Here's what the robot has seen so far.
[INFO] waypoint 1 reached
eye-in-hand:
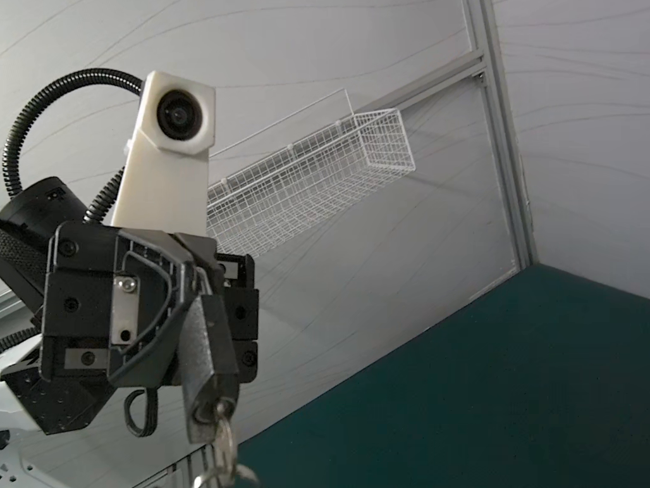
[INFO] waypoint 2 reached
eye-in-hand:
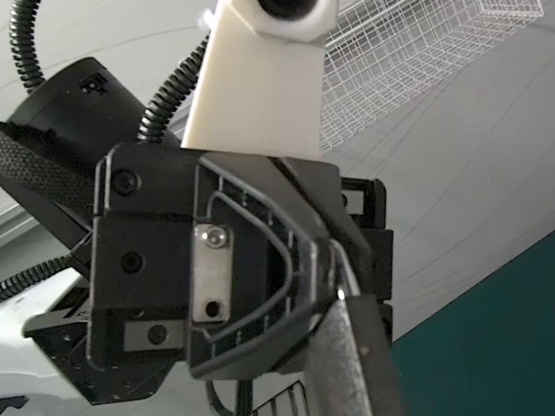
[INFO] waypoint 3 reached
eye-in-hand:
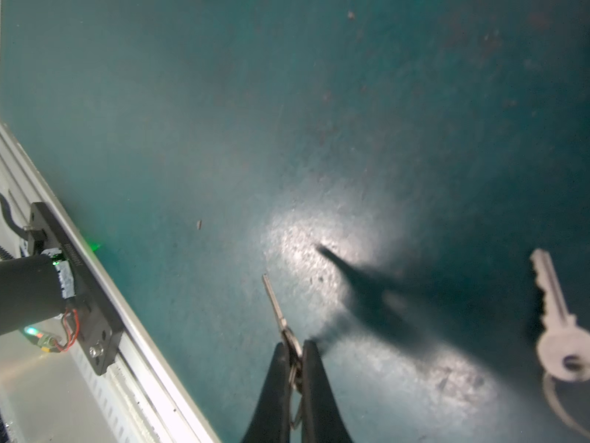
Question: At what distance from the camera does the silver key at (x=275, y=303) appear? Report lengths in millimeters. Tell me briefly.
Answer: About 137 mm from the camera.

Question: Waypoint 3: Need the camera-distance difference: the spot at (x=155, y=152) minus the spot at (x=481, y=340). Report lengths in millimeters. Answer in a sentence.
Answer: The gap is 87 mm.

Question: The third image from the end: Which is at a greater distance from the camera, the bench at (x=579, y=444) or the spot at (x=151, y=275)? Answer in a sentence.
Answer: It would be the bench at (x=579, y=444).

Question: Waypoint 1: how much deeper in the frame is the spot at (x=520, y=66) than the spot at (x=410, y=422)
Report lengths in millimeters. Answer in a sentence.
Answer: I'd say 122 mm.

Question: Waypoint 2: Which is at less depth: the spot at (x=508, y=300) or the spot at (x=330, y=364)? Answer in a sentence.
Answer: The spot at (x=330, y=364) is closer to the camera.

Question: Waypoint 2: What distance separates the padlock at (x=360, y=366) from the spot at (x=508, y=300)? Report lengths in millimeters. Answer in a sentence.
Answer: My estimate is 665 mm.

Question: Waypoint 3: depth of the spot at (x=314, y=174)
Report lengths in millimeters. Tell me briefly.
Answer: Close to 120 mm.

